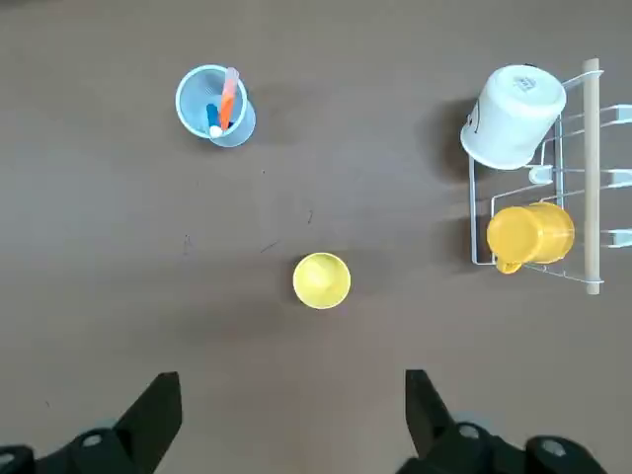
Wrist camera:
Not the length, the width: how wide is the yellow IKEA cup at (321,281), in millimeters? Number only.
80
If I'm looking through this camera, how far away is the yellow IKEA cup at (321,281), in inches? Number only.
22.2
